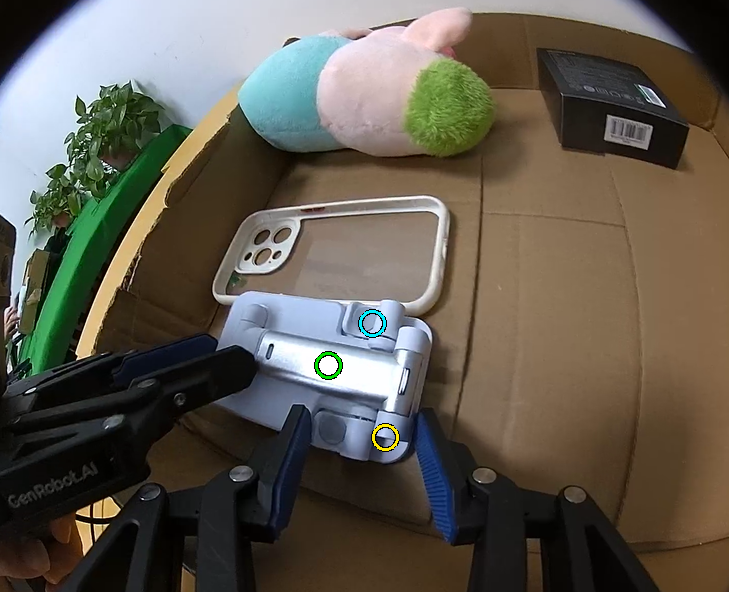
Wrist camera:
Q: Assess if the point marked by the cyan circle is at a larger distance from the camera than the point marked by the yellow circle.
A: yes
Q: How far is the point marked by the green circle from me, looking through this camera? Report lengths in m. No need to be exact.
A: 0.12 metres
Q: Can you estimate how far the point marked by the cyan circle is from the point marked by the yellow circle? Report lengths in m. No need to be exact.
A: 0.05 metres
